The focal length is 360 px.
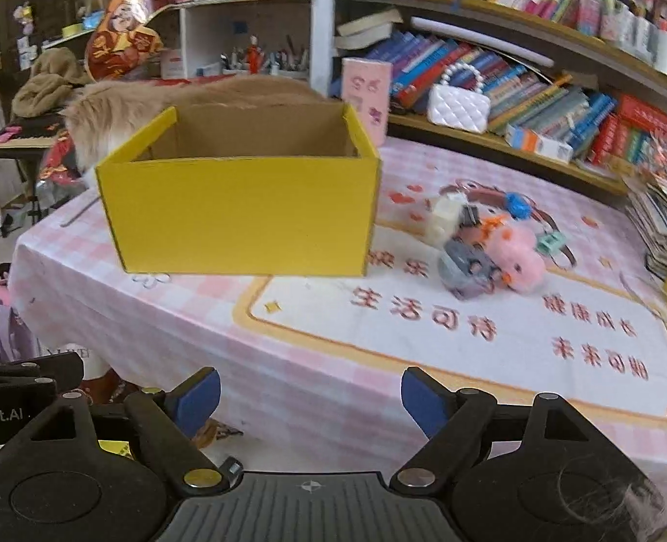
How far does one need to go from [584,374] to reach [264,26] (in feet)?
3.740

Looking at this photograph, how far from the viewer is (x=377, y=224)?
0.423 meters

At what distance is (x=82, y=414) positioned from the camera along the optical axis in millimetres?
65

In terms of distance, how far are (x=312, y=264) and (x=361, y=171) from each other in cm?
9.9

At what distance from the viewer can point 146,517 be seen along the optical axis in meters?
0.040

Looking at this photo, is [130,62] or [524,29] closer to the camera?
[524,29]

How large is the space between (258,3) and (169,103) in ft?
2.102

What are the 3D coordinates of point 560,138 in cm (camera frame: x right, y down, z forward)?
(50.8, -29.7, 65.5)

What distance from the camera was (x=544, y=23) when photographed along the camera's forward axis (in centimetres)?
49.1

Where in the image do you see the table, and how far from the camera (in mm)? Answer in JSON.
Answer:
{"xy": [137, 333], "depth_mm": 326}

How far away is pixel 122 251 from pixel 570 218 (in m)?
0.639

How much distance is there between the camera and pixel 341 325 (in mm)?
294

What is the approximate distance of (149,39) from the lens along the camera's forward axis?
722 millimetres

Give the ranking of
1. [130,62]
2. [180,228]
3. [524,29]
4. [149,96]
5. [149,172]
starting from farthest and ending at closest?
[130,62]
[524,29]
[149,96]
[180,228]
[149,172]

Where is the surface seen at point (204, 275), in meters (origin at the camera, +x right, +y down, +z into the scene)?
(-0.122, 0.004, 0.329)

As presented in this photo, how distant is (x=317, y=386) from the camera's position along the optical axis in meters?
0.263

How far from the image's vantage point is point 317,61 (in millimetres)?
671

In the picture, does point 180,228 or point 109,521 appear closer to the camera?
point 109,521
